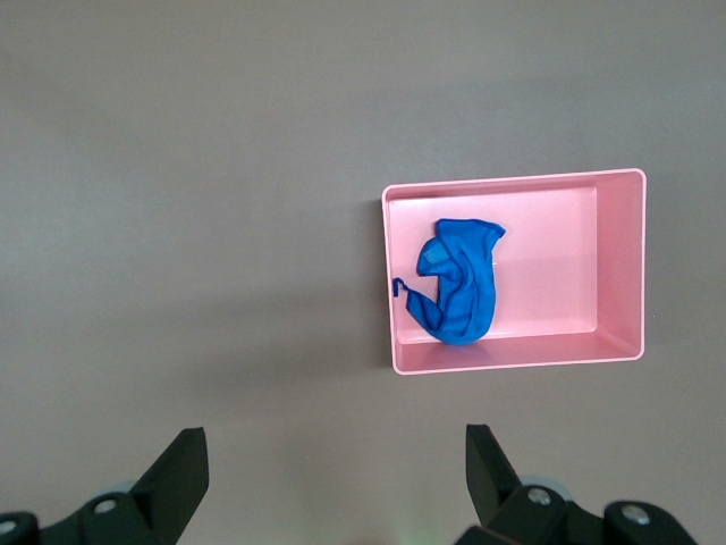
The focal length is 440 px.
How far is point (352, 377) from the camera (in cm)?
67.1
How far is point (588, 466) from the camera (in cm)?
68.0
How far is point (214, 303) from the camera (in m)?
0.660
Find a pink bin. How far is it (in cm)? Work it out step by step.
Position in the image: (619, 260)
Opposite edges: (388, 280), (643, 263)
Apparent size = √((643 - 388)² + (280 - 263)²) = 256 px
Physical size ≈ 33.1 cm
Depth = focal length × physical size / apparent size = 440 × 33.1 / 256 = 56.9 cm
